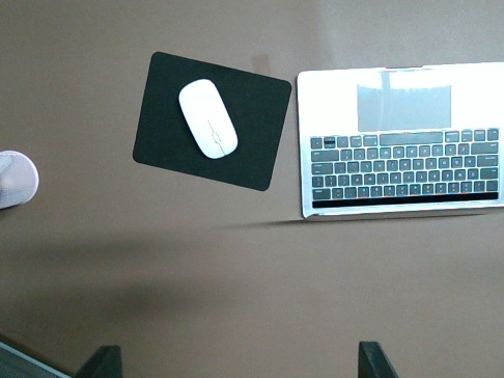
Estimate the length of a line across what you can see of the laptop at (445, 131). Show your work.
Actual size ≈ 21.3 cm
Edge pixels: (442, 64), (449, 213)
Size in pixels = √((449 - 442)² + (213 - 64)²) = 149 px
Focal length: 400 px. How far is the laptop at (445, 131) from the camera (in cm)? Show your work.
Distance = focal length × actual size / size in pixels = 400 × 21.3 / 149 = 57.2 cm
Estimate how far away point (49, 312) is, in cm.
62.4
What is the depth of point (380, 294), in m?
0.611
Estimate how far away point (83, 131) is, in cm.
59.1
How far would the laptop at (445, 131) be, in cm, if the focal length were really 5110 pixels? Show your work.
Distance = focal length × actual size / size in pixels = 5110 × 21.3 / 149 = 730.5 cm
